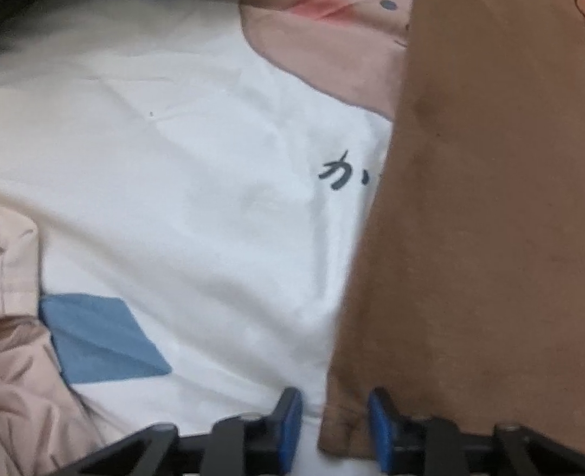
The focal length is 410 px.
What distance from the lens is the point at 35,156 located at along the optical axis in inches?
6.23

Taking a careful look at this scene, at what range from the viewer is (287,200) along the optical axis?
16.7 cm

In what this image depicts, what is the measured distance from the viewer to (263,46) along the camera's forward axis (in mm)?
195

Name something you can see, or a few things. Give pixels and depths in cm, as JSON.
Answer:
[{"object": "brown T-shirt", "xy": [555, 276], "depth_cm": 16.9}]

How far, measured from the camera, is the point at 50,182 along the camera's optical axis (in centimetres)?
15.5

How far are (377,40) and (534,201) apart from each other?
4.88 inches

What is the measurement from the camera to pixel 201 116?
177mm

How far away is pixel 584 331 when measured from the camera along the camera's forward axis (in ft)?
0.524

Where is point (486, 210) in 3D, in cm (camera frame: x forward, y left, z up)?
(17.6, -9.2, 1.6)

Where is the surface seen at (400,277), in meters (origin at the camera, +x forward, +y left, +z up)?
(0.160, -0.044, -0.016)

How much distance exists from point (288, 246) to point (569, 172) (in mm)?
170

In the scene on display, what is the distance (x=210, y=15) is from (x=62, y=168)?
114 mm

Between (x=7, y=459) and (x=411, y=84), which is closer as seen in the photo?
(x=7, y=459)

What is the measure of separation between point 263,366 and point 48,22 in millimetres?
236

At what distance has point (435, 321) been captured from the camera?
6.12 inches

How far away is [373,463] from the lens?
0.439ft

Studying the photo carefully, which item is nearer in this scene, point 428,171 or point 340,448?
point 340,448

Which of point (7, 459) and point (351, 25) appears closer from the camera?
point (7, 459)
